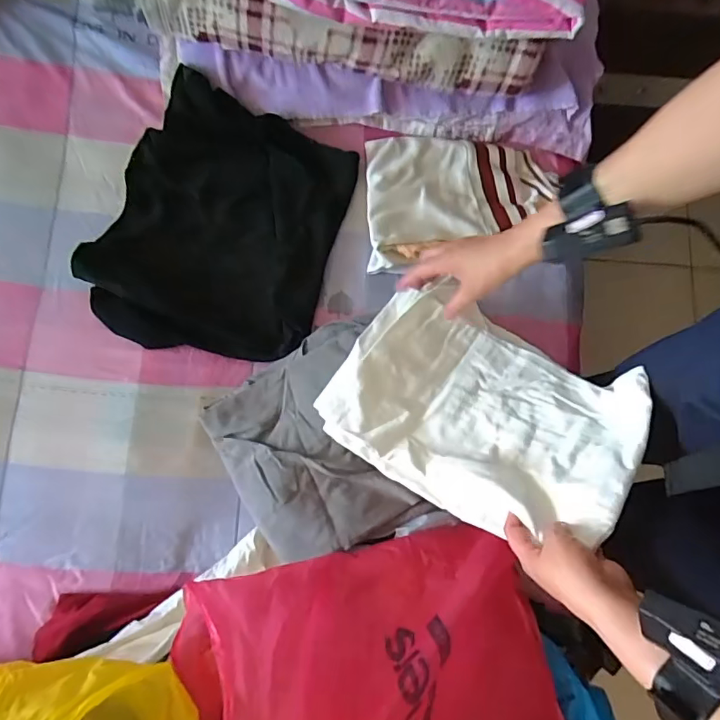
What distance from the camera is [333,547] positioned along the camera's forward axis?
1.975ft

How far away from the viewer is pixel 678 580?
2.081 feet

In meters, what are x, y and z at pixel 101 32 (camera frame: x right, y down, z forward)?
(-0.409, -0.518, 0.794)

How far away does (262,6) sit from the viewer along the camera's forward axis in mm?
636

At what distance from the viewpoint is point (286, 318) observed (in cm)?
73.1

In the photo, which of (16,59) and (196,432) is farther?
(16,59)

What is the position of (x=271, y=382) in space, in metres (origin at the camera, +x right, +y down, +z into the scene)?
(-0.120, 0.031, 0.681)

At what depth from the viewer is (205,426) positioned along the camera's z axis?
0.68 m

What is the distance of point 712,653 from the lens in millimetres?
292

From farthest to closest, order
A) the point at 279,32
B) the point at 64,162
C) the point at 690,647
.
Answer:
1. the point at 64,162
2. the point at 279,32
3. the point at 690,647

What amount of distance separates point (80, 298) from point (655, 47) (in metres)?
1.12

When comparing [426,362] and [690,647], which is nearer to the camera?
[690,647]

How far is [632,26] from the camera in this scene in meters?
0.93

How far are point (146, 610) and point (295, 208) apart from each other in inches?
22.51

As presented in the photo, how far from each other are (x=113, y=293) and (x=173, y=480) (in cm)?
27.2

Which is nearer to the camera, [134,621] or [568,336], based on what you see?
[134,621]

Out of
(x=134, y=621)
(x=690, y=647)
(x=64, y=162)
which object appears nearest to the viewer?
(x=690, y=647)

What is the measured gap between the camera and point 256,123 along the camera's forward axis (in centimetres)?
77.2

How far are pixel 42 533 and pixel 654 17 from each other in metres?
1.31

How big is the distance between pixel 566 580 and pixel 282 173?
2.070ft

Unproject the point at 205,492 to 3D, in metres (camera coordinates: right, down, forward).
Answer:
(-0.215, 0.184, 0.701)

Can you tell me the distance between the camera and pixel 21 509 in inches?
26.01

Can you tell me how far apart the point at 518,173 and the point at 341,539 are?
2.019ft
